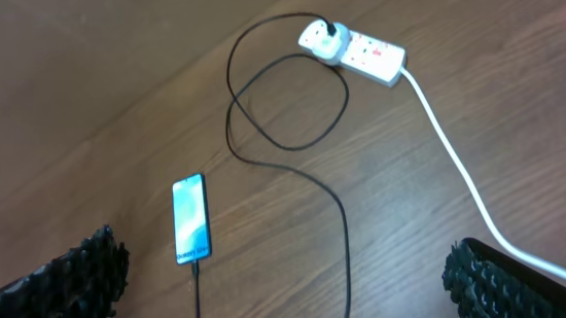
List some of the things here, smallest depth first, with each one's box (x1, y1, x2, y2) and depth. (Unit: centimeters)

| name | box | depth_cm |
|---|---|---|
| white plug adapter | [298, 20, 406, 87] | 55.8 |
| smartphone | [172, 173, 212, 264] | 61.0 |

